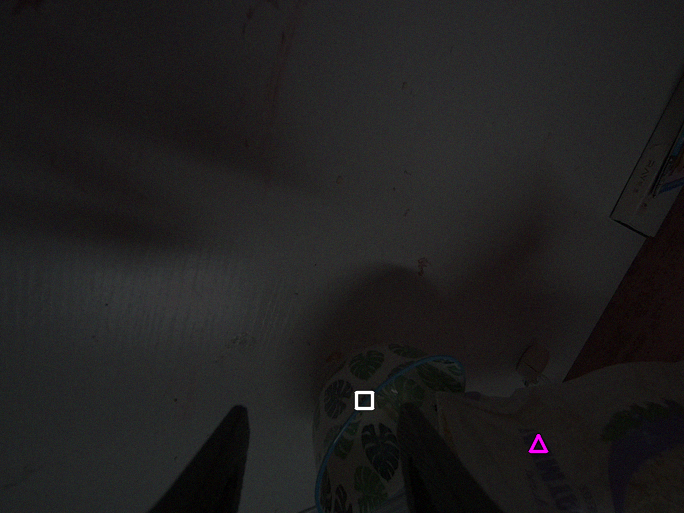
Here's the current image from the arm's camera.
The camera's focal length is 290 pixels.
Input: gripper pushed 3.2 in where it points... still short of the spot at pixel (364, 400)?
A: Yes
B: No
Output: B
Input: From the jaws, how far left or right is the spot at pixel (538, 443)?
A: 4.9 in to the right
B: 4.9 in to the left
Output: A
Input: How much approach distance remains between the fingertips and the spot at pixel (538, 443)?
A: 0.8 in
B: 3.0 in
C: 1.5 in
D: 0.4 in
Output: C
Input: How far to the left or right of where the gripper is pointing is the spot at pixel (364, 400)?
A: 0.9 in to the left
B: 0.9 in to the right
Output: B
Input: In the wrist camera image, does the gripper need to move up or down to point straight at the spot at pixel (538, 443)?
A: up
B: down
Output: B
